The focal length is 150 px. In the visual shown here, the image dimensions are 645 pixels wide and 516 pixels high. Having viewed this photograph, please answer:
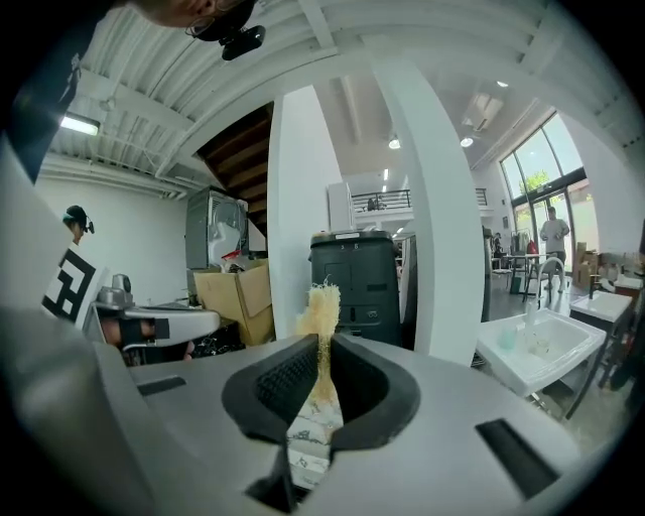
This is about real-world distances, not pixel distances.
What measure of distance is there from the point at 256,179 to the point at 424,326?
243.1cm

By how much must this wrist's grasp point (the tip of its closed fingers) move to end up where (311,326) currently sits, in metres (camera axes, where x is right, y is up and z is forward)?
(-0.003, -0.001, 0.011)

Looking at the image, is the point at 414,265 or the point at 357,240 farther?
the point at 414,265

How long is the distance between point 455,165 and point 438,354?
723 mm

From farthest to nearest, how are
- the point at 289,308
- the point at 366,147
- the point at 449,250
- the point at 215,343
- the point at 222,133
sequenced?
1. the point at 366,147
2. the point at 222,133
3. the point at 289,308
4. the point at 215,343
5. the point at 449,250

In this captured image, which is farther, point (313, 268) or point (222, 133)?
point (222, 133)

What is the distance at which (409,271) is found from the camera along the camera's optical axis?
1.08 meters

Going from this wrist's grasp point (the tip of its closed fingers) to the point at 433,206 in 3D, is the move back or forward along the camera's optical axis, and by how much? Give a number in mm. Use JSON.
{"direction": "forward", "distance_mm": 349}

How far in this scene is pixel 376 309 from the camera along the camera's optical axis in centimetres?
83.3

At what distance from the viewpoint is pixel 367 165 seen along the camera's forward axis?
4.71 m

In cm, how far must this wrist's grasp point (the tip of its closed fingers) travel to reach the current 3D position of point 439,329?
59.1

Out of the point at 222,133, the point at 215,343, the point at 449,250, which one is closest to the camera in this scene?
the point at 449,250

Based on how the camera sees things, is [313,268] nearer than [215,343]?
No

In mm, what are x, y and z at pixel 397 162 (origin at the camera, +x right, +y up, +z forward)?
(2507, 3319, 4412)

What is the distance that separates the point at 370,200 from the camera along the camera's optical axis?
220.64 inches

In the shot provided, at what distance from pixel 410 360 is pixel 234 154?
2496mm

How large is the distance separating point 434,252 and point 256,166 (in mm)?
2263

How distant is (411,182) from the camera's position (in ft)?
2.03

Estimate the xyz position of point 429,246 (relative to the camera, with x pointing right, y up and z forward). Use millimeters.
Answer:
(390, 49, 497)

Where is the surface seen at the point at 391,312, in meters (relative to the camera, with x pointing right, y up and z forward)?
(0.394, -0.314, 0.825)

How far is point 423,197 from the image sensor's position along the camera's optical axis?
49.3 centimetres

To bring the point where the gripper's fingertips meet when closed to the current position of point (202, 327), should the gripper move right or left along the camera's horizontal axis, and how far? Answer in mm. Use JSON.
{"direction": "left", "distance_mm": 119}

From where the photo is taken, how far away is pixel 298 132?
1.22 meters

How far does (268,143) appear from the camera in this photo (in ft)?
4.86

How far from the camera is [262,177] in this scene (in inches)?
75.05

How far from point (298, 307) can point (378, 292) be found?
1.936 feet

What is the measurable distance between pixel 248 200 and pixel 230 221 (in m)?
0.94
